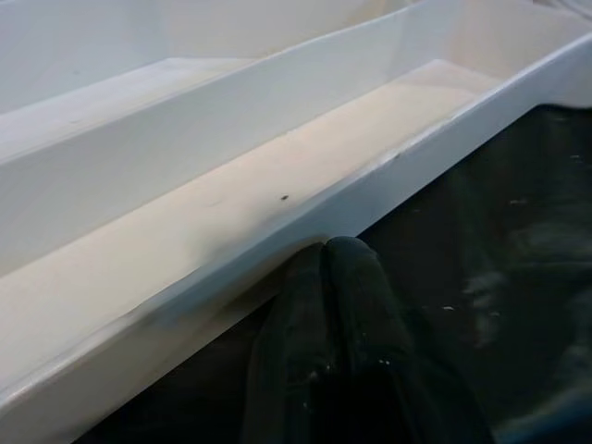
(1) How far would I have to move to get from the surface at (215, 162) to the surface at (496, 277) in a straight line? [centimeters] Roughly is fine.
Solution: 10
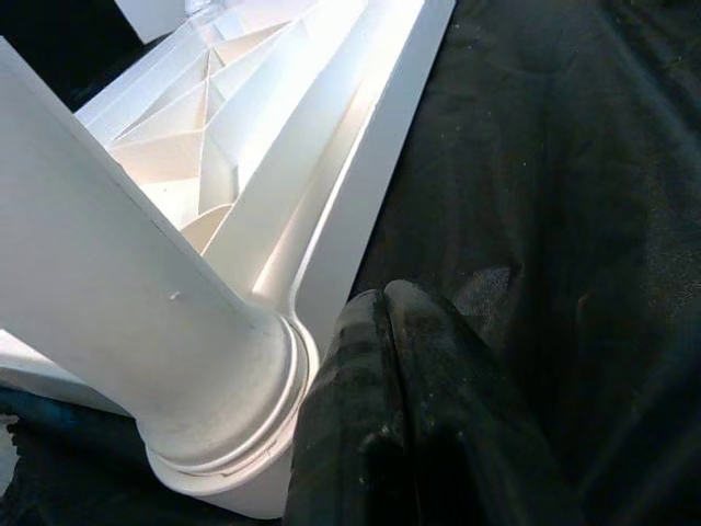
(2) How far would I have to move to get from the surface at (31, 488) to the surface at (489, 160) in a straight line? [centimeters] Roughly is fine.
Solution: 22
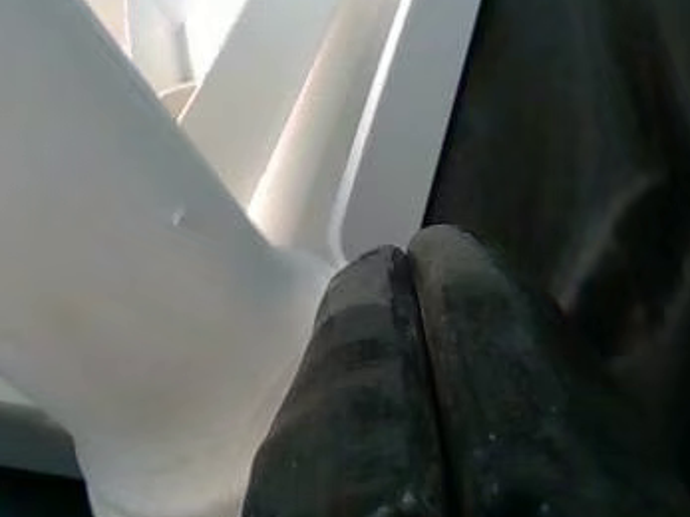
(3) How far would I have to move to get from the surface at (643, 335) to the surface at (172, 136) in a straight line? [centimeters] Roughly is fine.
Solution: 11
